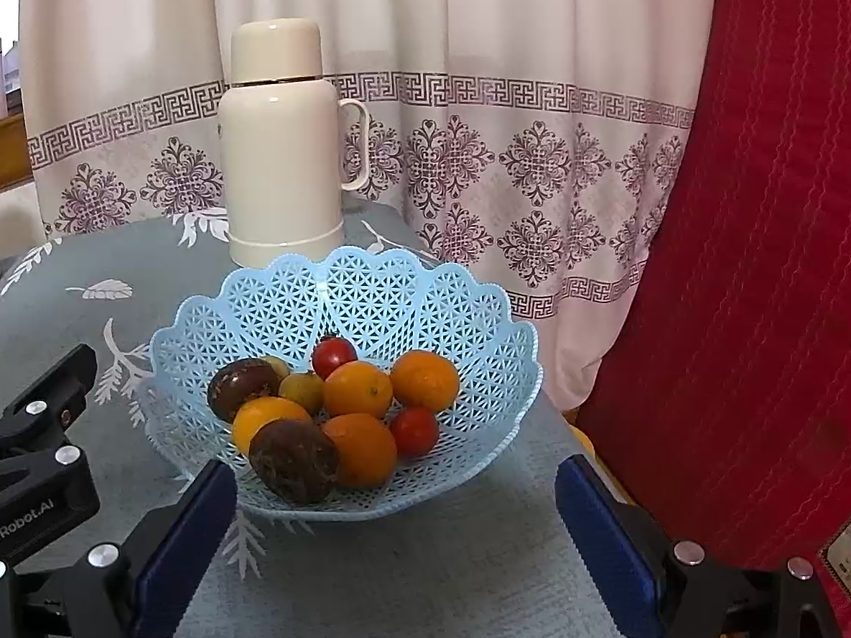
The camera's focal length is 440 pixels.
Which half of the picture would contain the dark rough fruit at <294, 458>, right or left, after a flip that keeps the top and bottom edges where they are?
right

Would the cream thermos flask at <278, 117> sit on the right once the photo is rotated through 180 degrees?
yes

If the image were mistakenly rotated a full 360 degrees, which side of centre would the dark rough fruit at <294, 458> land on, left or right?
left

